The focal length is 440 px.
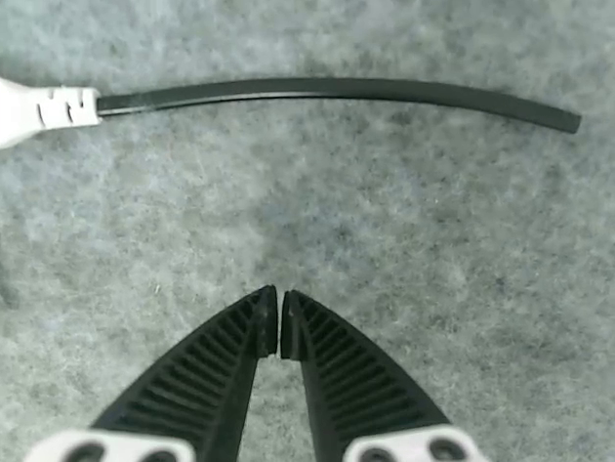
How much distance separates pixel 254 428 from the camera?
0.474 feet

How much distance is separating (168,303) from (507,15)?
0.416 ft

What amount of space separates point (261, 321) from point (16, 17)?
0.106 metres

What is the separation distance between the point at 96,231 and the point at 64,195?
0.013 m

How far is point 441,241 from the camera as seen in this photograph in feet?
0.438

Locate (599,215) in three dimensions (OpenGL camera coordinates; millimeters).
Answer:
(87, 5, -133)

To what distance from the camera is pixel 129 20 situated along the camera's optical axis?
0.119 m

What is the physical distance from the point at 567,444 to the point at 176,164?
15.5 centimetres

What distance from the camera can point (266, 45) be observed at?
0.395ft

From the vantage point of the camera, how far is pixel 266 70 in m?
0.122

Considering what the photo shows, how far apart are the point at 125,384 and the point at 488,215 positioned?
0.124 meters

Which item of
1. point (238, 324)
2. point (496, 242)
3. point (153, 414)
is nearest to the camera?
point (153, 414)

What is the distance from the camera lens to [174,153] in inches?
4.97

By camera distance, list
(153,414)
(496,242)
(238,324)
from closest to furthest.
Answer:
(153,414), (238,324), (496,242)

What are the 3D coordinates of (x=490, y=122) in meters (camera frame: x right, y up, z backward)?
(0.052, 0.031, -0.127)

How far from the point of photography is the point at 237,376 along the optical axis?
0.313ft

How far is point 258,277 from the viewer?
13.4 centimetres

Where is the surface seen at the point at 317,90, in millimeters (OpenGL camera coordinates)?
(3, 38, -121)

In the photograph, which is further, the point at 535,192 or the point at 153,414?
the point at 535,192

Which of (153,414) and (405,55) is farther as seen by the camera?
(405,55)

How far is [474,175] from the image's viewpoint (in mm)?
130

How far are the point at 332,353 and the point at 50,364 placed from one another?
96 mm
